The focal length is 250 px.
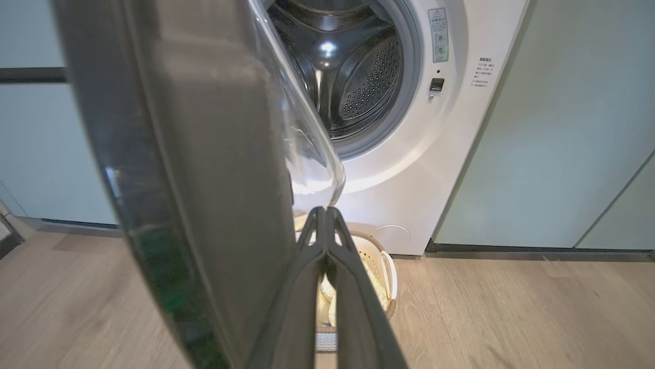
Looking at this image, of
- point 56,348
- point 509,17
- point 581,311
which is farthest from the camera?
point 581,311

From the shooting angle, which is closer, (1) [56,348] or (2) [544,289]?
(1) [56,348]

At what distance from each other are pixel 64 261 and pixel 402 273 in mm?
970

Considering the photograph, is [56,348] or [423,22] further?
[56,348]

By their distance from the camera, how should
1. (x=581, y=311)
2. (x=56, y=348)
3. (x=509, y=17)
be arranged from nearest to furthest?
(x=509, y=17)
(x=56, y=348)
(x=581, y=311)

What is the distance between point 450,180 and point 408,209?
0.385 ft

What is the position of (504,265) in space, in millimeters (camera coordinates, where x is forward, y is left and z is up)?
(727, -520, -255)

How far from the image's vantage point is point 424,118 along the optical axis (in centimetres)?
48.0

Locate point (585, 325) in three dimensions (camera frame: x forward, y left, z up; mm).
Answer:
(581, -637, -362)

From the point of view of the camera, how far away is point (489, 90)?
0.43 meters

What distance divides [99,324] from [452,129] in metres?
0.88

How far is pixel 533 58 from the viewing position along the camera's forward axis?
15.59 inches

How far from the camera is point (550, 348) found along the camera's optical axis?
0.54 m

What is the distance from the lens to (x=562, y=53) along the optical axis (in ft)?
1.28

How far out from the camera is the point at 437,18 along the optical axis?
1.247ft

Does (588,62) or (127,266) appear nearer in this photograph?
(588,62)

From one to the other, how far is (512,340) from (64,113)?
3.547 feet

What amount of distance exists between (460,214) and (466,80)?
325mm

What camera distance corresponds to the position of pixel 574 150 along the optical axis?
496 millimetres

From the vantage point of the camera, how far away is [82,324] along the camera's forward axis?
55.1 centimetres

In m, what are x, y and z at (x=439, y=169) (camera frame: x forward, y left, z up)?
(0.529, -0.236, 0.018)

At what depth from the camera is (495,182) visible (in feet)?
1.79

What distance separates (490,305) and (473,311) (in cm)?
5.7
